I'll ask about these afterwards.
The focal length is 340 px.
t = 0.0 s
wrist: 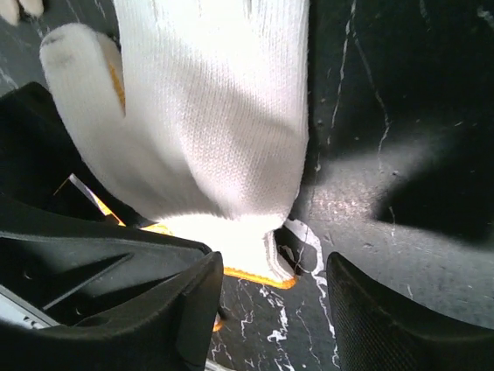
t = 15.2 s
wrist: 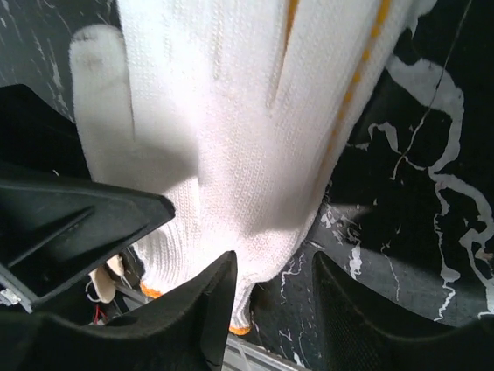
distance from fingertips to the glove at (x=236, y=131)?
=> The distance separating the glove at (x=236, y=131) from the fingertips is 5.6 centimeters.
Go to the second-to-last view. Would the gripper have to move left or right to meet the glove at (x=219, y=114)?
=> Relative to the gripper, the glove at (x=219, y=114) is on the left.
